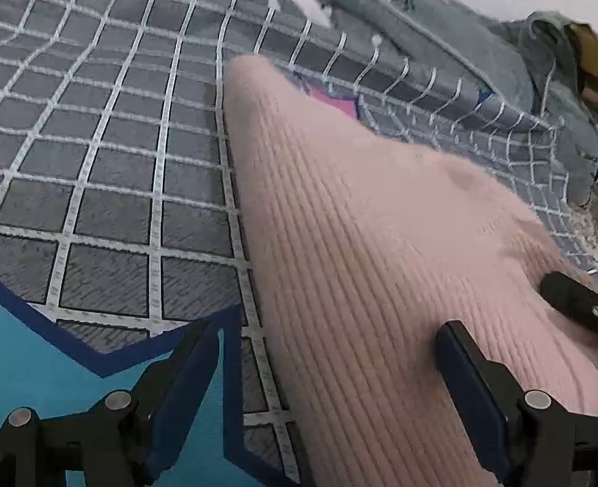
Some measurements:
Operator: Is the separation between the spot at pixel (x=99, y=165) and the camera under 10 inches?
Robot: yep
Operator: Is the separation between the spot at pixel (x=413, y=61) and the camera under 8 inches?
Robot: nope
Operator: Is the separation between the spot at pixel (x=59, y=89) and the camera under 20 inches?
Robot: yep
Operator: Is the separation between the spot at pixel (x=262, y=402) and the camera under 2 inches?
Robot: nope
